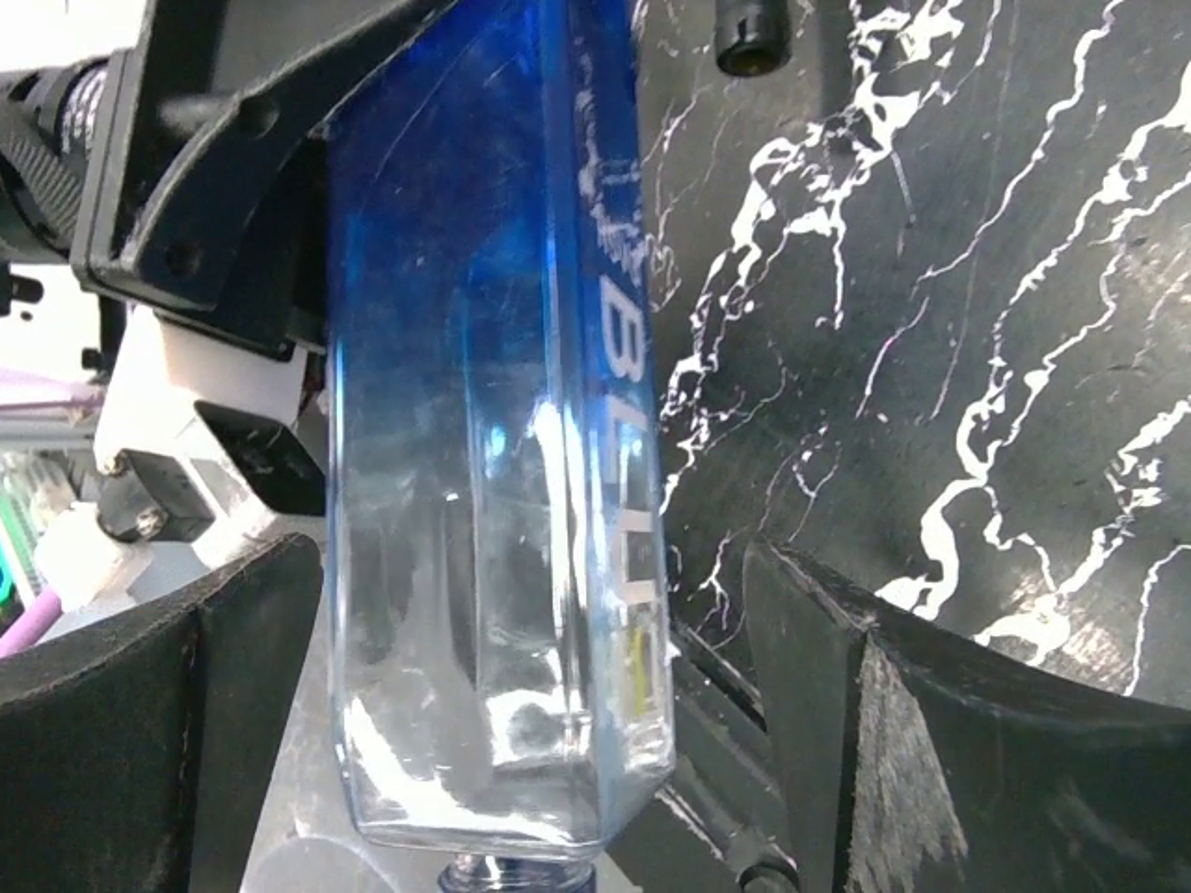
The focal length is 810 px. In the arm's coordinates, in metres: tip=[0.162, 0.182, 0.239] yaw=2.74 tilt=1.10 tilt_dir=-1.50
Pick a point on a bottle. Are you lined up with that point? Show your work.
Bottle: pixel (494, 506)
Going straight down, the gripper lands at: (540, 549)
Error right in the image ≈ -0.009 m
Error up in the image ≈ 0.008 m
Image right, in the arm's axes = (cos(yaw), sin(yaw)) = (cos(2.74), sin(2.74)) = (-0.920, 0.391)
Image up, in the arm's axes = (-sin(yaw), cos(yaw)) = (-0.391, -0.920)
Move = error right · image right + error up · image up = -0.009 · (-0.920, 0.391) + 0.008 · (-0.391, -0.920) = (0.005, -0.011) m
New position = tip + move = (0.162, 0.182) + (0.005, -0.011) = (0.167, 0.171) m
Length of the move = √(0.005² + (-0.011)²) = 0.012 m
Lined up (within 0.02 m)? 0.012 < 0.02, so yes
